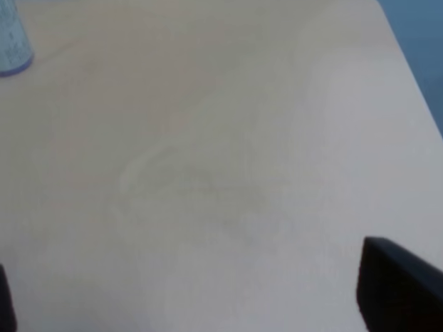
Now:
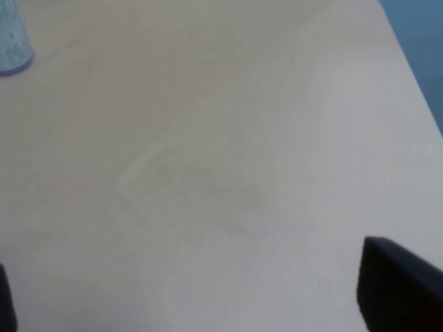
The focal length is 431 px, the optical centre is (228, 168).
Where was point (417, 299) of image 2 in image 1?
on the gripper
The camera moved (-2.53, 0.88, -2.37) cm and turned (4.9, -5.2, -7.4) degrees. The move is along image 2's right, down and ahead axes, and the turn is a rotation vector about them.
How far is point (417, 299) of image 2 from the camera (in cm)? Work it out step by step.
Same point in image 1: it moves with the camera, so can't triangulate
Depth ≈ 8.7 cm
